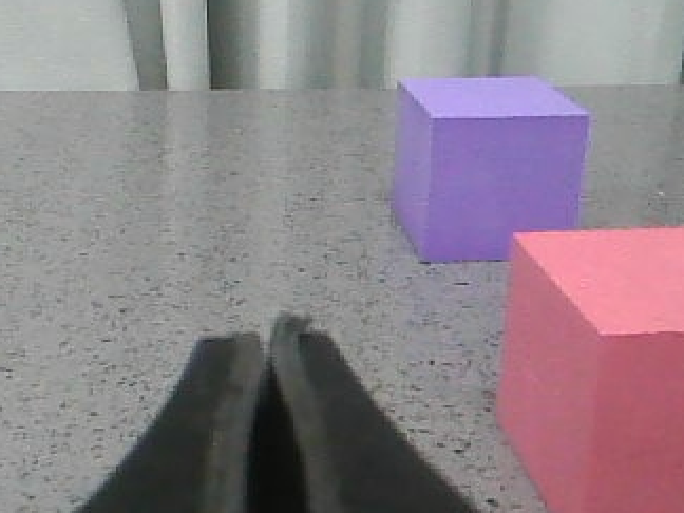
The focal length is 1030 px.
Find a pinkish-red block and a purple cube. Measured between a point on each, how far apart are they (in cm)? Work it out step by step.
Pinkish-red block: at (670, 387), depth ≈ 23.4 cm
Purple cube: at (492, 150), depth ≈ 39.1 cm
Gap in the image plane ≈ 5.5 cm
Depth gap = 39.1 − 23.4 = 15.7 cm
Distance = √(gap in the image plane² + depth gap²) = √(5.5² + 15.7²) = 16.6 cm
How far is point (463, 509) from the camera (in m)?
0.079
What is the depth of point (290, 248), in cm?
41.6
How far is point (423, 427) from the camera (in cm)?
29.6
